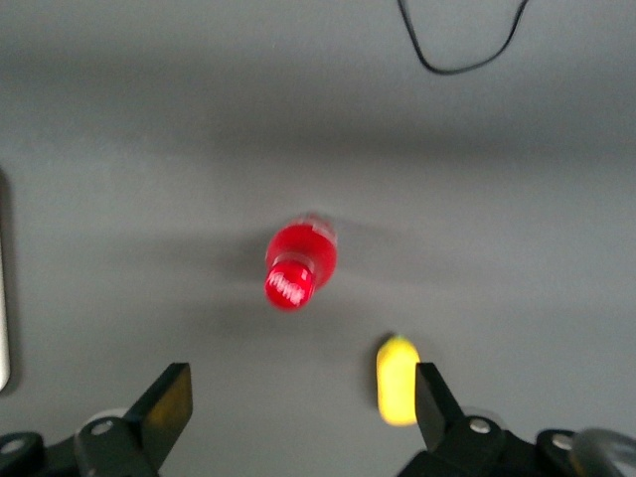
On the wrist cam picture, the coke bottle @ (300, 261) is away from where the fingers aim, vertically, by 3.3 centimetres up.
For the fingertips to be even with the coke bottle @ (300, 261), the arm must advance 6.4 centimetres.
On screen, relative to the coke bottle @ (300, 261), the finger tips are lower.
